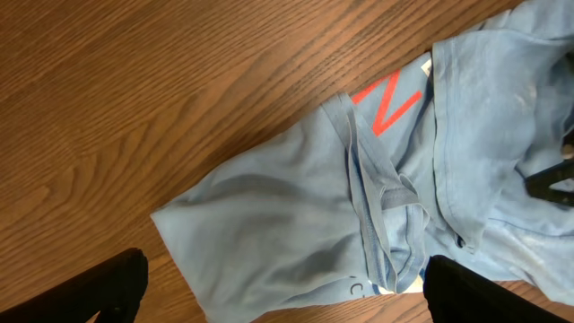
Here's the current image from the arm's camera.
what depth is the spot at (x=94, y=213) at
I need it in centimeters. 30.2 cm
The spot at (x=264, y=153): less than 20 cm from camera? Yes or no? No
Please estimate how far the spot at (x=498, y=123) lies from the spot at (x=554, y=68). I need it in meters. 0.065 m
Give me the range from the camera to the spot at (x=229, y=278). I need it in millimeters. 286 mm
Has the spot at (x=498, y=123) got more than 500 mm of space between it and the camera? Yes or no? No
